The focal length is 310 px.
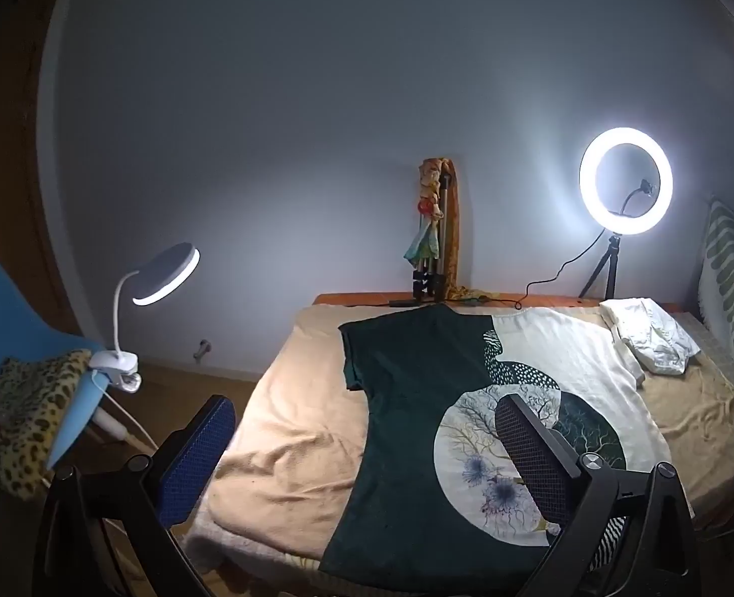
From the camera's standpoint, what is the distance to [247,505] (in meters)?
0.281

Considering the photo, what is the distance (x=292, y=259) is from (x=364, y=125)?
14.78 inches

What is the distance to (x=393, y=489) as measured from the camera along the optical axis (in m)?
0.302

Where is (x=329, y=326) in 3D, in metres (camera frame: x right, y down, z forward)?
(-0.078, 0.058, 0.631)

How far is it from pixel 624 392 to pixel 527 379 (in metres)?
0.195

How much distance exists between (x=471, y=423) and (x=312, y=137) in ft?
2.133

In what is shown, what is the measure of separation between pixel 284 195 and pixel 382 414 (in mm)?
551

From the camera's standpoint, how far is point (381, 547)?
0.778 ft

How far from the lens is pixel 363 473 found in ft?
1.061

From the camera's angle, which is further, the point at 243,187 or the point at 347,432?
the point at 243,187

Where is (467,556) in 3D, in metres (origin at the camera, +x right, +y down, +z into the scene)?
(0.101, 0.257, 0.216)

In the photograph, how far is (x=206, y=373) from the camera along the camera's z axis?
102.4cm

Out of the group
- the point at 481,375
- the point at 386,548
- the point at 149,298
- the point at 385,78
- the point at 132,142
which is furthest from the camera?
the point at 132,142

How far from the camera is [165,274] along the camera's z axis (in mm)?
280

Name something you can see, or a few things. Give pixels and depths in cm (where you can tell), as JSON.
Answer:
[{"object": "beige blanket", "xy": [291, 425], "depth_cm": 39.4}, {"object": "crumpled white garment", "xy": [653, 342]}, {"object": "clip lamp", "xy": [166, 279], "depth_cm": 27.2}, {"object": "T-shirt", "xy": [422, 415], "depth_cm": 40.2}, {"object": "lit ring light", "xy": [625, 189]}]

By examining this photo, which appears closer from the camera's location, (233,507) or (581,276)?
(233,507)

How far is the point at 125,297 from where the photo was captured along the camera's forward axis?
0.936 meters

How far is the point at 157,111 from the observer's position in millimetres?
620
